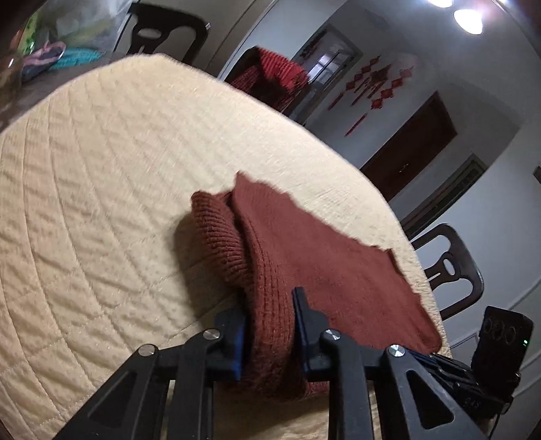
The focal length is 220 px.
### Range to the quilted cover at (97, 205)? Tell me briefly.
Relative to the camera, the quilted cover at (97, 205) sits at a depth of 4.5 inches.

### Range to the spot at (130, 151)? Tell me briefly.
Relative to the camera, the spot at (130, 151) sits at a depth of 6.4 inches.

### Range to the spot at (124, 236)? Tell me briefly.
Relative to the camera, the spot at (124, 236) sits at a depth of 4.5 inches.

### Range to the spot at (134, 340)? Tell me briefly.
Relative to the camera, the spot at (134, 340) sits at a depth of 3.2 inches.

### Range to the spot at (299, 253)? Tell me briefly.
Relative to the camera, the spot at (299, 253) sits at a depth of 7.3 inches.

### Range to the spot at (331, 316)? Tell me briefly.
Relative to the camera, the spot at (331, 316) sits at a depth of 6.1 inches.

